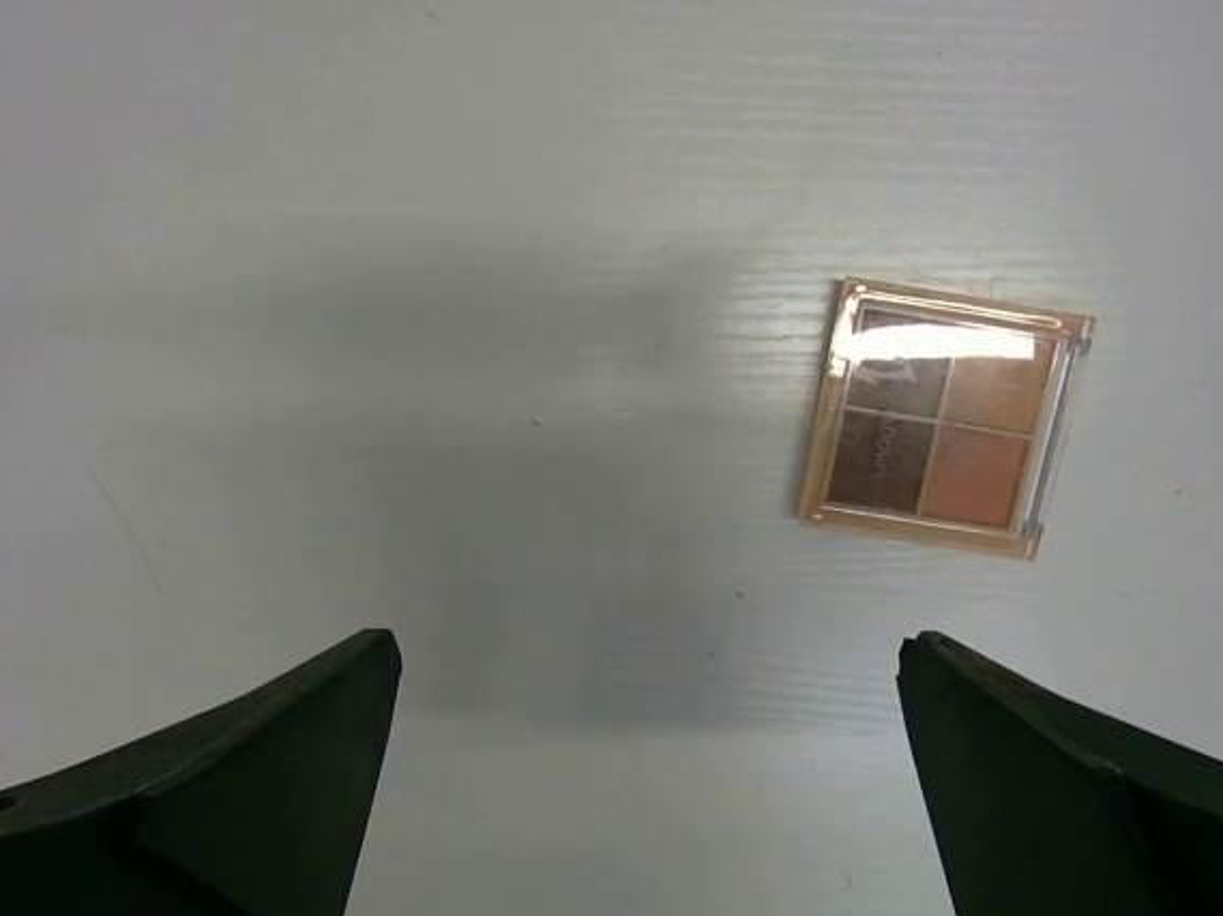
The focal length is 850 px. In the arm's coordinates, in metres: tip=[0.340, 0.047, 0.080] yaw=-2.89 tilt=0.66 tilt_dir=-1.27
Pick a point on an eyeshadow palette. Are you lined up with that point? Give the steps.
Eyeshadow palette: pixel (942, 397)
Going straight down, the gripper lands at: (662, 533)
Offset right in the picture: about 0.076 m
Offset up in the picture: about 0.039 m
Picture right, in the arm's axes = (cos(yaw), sin(yaw)) = (cos(-2.89), sin(-2.89)) = (-0.969, -0.249)
Picture up, in the arm's axes = (-sin(yaw), cos(yaw)) = (0.249, -0.969)
Move = offset right * picture right + offset up * picture up = 0.076 * (-0.969, -0.249) + 0.039 * (0.249, -0.969) = (-0.064, -0.057) m
Target = tip + move = (0.340, 0.047) + (-0.064, -0.057) = (0.276, -0.010) m
Length of the move = sqrt((-0.064)^2 + (-0.057)^2) = 0.086 m
Lined up (within 0.02 m)? 0.086 >= 0.02, so no
